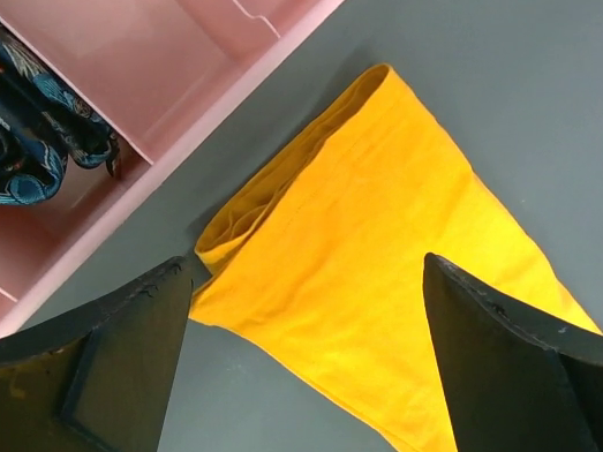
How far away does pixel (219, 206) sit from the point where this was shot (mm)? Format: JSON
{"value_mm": 229}
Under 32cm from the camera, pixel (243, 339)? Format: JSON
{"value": true}
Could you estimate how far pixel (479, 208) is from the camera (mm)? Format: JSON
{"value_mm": 260}
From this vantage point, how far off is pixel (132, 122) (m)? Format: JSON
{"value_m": 0.206}
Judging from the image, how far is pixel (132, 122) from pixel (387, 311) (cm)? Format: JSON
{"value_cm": 16.9}
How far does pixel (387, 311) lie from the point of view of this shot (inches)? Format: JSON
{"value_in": 10.2}
